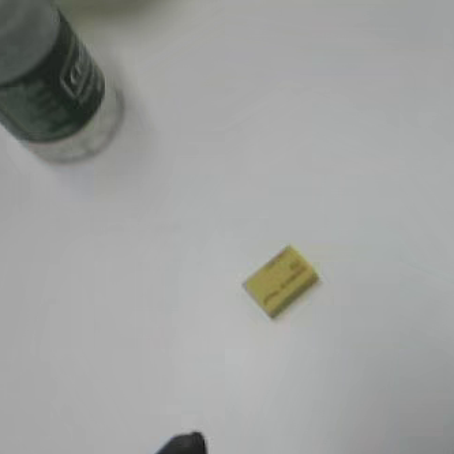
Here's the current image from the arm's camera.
### Edge to edge, how wide is the small yellow eraser at column 286, row 276? Measure in centimeters. Number only.
3.1

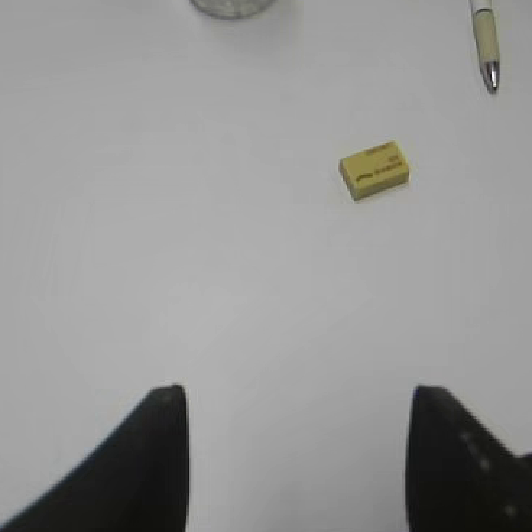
### Edge to edge, how wide is the yellow eraser at column 372, row 171? Measure in centimeters. Number only.
3.3

